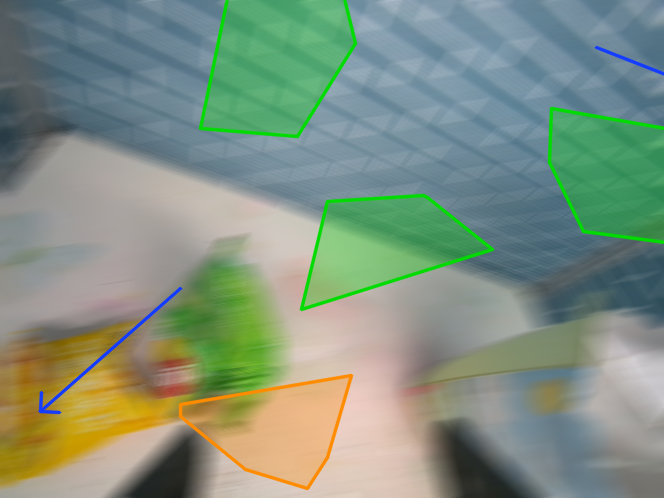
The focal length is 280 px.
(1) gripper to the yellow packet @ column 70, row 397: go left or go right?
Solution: left
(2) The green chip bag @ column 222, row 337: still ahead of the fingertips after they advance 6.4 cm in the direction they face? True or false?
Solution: True
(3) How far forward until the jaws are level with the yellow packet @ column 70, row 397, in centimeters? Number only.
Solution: 11.2
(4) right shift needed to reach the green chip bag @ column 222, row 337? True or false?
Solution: False
